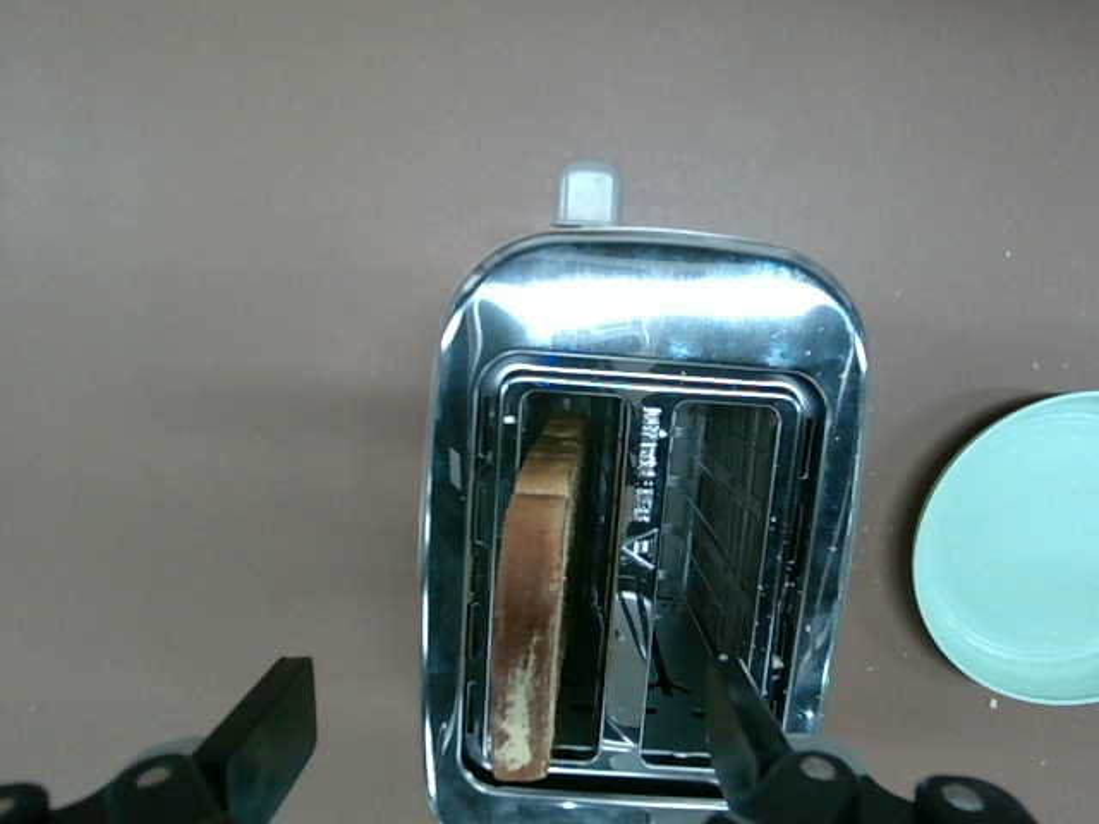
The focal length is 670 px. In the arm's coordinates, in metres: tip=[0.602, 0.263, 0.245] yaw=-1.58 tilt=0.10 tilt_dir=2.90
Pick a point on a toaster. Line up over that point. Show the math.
Toaster: pixel (704, 356)
Going straight down, the gripper lands at: (520, 622)
Offset right in the image ≈ 0.060 m
Offset up in the image ≈ 0.071 m
Image right, in the arm's axes = (cos(yaw), sin(yaw)) = (cos(-1.58), sin(-1.58)) = (-0.009, -1.000)
Image up, in the arm's axes = (-sin(yaw), cos(yaw)) = (1.000, -0.009)
Move = offset right × image right + offset up × image up = 0.060 × (-0.009, -1.000) + 0.071 × (1.000, -0.009) = (0.070, -0.061) m
Target = tip + move = (0.602, 0.263) + (0.070, -0.061) = (0.672, 0.202) m
Distance to move = √(0.070² + (-0.061)²) = 0.093 m
Lined up before moving (within 0.02 m)? 0.093 ≥ 0.02, so no
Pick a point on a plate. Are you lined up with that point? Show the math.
Plate: pixel (1005, 562)
Going straight down, the gripper lands at: (520, 622)
Offset right in the image ≈ 0.288 m
Offset up in the image ≈ -0.080 m, ignoring height (the point only appears above the landing spot because of the viewpoint)
Image right, in the arm's axes = (cos(yaw), sin(yaw)) = (cos(-1.58), sin(-1.58)) = (-0.009, -1.000)
Image up, in the arm's axes = (-sin(yaw), cos(yaw)) = (1.000, -0.009)
Move = offset right × image right + offset up × image up = 0.288 × (-0.009, -1.000) + (-0.080) × (1.000, -0.009) = (-0.083, -0.287) m
Target = tip + move = (0.602, 0.263) + (-0.083, -0.287) = (0.519, -0.024) m
Distance to move = √((-0.083)² + (-0.287)²) = 0.299 m
Lined up (within 0.02 m)? 0.299 ≥ 0.02, so no
